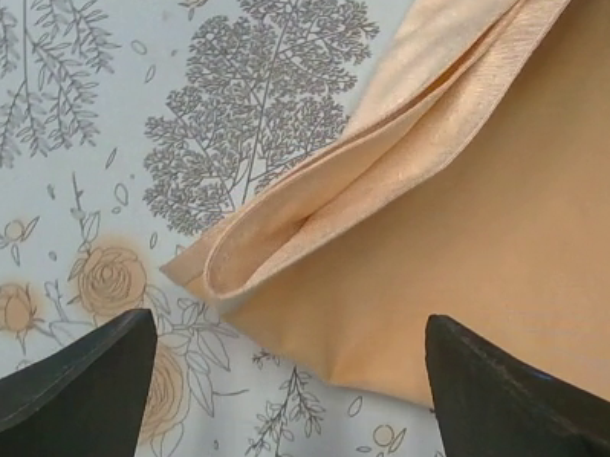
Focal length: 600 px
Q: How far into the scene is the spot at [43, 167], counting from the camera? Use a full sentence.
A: The spot at [43, 167] appears at a camera distance of 23.2 cm.
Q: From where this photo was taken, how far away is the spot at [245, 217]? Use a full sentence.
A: The depth of the spot at [245, 217] is 17.5 cm.
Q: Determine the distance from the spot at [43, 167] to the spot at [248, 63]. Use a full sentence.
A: The distance of the spot at [43, 167] from the spot at [248, 63] is about 8.9 cm.
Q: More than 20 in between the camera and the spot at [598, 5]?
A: No.
